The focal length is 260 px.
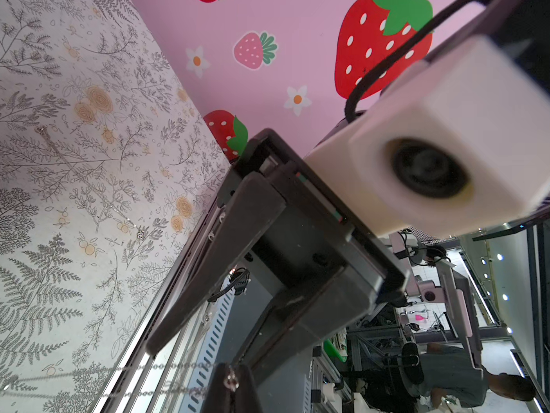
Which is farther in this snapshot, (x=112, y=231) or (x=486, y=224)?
(x=112, y=231)

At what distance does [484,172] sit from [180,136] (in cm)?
52.6

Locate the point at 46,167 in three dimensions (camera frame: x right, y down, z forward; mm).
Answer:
(-266, -42, 275)

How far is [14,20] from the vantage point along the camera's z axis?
0.295 m

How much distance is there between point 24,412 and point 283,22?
66.7cm

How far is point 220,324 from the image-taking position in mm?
459

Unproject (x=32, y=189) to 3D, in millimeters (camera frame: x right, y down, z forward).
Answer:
(-267, -19, 256)

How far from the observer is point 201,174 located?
54.3 cm

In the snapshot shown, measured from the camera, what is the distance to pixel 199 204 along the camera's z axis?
1.675 ft

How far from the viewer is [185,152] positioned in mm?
518

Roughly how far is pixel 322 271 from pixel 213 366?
372 mm

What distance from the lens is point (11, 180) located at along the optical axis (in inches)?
9.50

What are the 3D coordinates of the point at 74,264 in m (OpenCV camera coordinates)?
(-0.233, 0.062, 0.272)

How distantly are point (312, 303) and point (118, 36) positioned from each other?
547mm

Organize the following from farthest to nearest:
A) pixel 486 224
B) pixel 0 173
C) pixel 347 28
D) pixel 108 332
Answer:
1. pixel 347 28
2. pixel 108 332
3. pixel 0 173
4. pixel 486 224

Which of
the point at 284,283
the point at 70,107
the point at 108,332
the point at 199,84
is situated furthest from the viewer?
the point at 199,84

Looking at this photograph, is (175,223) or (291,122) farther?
(291,122)

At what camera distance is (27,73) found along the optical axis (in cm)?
28.8

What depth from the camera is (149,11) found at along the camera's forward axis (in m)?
0.561

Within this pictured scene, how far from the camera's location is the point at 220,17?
55.6cm

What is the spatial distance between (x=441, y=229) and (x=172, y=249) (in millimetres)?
394

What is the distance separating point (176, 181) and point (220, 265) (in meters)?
0.396

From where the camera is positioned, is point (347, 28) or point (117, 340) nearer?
point (117, 340)
